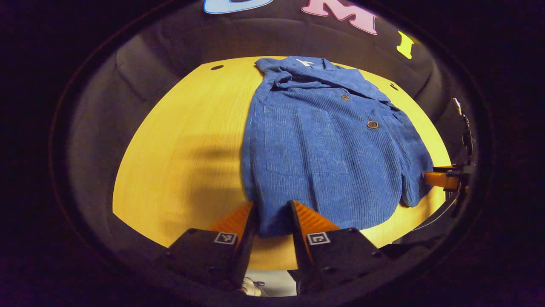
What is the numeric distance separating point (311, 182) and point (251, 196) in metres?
0.072

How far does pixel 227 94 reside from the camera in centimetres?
25.7

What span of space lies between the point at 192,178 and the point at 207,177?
0.085ft

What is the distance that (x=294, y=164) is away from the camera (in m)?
0.166

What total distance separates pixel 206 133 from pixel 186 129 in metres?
0.052

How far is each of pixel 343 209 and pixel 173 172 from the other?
23.9 cm

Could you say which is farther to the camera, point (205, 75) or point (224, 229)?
point (205, 75)

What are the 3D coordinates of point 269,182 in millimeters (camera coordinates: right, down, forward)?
(-4, 33, 150)

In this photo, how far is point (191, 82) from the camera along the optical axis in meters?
0.316

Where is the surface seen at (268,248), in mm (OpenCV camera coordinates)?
(-5, 115, 119)

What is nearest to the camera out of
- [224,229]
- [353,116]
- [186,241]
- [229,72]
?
[186,241]

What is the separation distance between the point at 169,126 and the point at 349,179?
335 mm

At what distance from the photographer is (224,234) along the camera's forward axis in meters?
0.070

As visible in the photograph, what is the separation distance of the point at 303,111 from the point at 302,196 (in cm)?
15.7

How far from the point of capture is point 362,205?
128mm

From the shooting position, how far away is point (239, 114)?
0.221 m

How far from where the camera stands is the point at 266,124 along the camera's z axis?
0.651ft

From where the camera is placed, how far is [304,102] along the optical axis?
229 millimetres

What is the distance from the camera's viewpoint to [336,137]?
18.8 centimetres

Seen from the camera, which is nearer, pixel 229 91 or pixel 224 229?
pixel 224 229

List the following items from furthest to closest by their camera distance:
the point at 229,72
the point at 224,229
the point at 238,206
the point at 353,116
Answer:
the point at 229,72, the point at 353,116, the point at 238,206, the point at 224,229

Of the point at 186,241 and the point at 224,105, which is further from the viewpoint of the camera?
the point at 224,105

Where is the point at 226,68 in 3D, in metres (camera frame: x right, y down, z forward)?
(-0.154, -0.335, 0.347)
